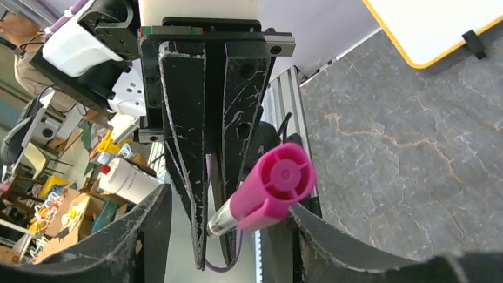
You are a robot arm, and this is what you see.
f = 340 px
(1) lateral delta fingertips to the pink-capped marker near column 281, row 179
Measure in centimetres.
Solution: Right: 1.3 cm
